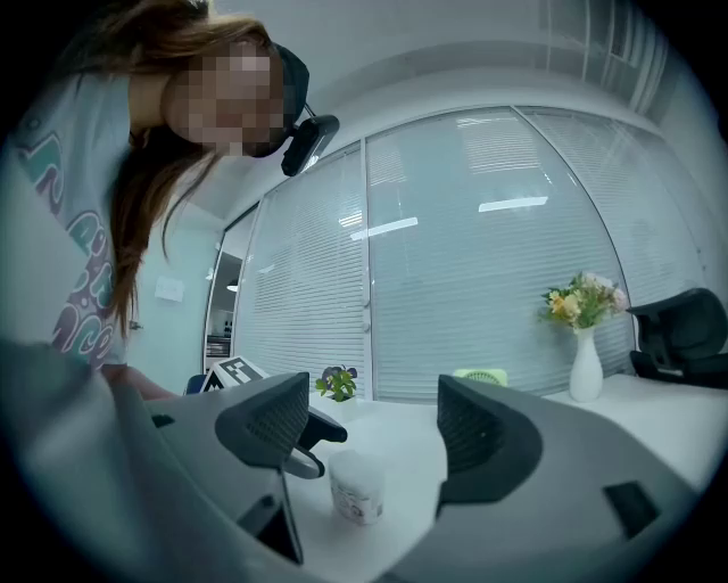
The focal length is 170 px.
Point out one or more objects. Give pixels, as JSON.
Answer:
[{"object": "container", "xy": [357, 483]}]

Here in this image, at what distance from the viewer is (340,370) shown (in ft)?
1.52

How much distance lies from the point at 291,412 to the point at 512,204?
0.87m

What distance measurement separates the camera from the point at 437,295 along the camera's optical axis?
589mm

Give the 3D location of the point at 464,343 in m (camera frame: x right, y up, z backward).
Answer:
(0.325, -0.171, -0.515)

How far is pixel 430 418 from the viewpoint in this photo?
0.40 meters

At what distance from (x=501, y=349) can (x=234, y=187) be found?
3.29 meters

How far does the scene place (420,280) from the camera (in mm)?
627

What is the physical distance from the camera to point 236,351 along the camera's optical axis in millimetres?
1024

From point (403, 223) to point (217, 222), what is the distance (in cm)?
234.6

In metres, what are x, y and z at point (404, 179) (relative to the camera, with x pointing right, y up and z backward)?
(0.190, 0.572, -0.771)

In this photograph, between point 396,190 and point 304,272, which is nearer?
point 396,190

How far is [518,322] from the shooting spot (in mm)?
451

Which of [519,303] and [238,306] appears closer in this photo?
[519,303]

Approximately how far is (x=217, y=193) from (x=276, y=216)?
1.60 metres

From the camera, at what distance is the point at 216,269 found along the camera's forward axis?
164.9 cm

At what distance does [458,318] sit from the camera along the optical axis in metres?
0.54

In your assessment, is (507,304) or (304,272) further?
(304,272)
